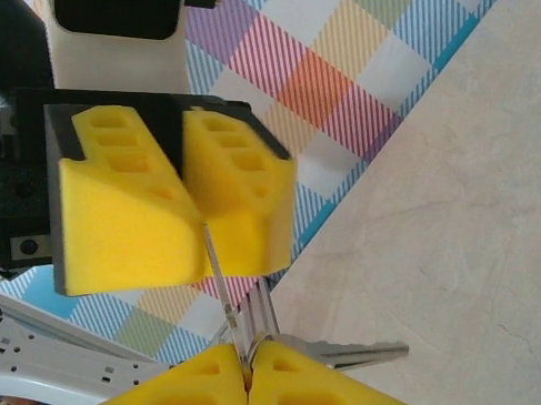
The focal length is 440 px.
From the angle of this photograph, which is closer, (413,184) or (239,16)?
(413,184)

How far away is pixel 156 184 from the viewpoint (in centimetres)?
9.9

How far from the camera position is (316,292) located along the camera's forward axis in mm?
602

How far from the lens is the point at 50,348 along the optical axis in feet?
1.343

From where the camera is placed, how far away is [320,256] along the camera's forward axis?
641 millimetres

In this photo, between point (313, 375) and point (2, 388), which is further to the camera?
point (2, 388)

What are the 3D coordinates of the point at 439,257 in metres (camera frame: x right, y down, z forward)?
(0.167, 0.055, 0.445)

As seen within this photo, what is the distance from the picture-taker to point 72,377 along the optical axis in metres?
0.398

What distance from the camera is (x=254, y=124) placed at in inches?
5.71

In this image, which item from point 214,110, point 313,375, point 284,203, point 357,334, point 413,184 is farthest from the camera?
point 413,184

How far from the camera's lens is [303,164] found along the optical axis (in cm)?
70.9

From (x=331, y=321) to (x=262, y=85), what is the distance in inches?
13.77

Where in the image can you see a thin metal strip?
[217, 282]

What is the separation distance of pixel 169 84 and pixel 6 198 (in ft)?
0.227

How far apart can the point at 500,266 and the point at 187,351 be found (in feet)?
1.982

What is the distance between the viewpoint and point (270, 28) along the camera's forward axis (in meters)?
0.624

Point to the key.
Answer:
(350, 354)

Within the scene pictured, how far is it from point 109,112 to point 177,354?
30.24 inches

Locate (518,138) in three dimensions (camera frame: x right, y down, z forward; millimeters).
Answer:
(240, -63, 439)
